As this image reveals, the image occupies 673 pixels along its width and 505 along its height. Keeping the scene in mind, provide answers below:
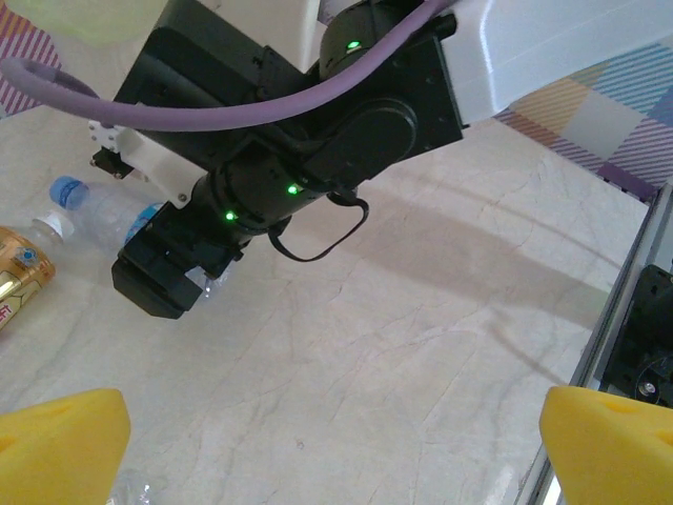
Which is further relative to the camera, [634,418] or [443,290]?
[443,290]

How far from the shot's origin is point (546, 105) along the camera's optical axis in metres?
0.701

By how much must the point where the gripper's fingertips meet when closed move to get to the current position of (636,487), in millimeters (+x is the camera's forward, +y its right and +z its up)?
(-26, 49, -3)

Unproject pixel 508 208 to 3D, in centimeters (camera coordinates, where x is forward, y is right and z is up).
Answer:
(55.7, 24.1, 6.1)

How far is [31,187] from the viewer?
0.459 m

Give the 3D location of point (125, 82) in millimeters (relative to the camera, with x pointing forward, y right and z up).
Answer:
(186, -93, 78)

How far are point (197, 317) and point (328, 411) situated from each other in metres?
0.152

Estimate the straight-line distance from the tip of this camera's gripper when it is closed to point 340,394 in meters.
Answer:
0.293

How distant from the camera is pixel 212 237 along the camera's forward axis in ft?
0.940

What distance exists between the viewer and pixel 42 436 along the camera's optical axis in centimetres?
6.8

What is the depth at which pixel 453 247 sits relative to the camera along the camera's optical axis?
0.498 meters

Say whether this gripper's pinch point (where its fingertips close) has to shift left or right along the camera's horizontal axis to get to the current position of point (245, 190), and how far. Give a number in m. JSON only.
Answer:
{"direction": "left", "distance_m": 0.051}

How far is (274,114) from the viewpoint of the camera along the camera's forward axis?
0.170m

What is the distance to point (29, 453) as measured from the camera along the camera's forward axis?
6.4 centimetres

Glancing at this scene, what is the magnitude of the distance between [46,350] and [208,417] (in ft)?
0.507

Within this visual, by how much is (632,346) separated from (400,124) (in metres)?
0.420

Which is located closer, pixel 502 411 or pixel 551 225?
pixel 502 411

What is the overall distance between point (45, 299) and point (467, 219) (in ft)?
1.560

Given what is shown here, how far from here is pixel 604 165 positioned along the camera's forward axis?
0.694 metres

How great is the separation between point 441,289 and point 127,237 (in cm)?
32.1

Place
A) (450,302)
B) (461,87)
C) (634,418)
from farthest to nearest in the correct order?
(450,302) > (461,87) > (634,418)

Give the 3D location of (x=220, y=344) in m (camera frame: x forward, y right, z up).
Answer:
(0.382, -0.102, -0.084)

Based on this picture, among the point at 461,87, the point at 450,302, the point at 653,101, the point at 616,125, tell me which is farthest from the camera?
the point at 616,125

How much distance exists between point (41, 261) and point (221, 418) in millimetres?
209

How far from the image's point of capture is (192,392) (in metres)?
0.353

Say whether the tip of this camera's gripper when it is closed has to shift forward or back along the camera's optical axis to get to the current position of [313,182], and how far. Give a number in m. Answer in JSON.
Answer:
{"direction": "forward", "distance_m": 0.133}
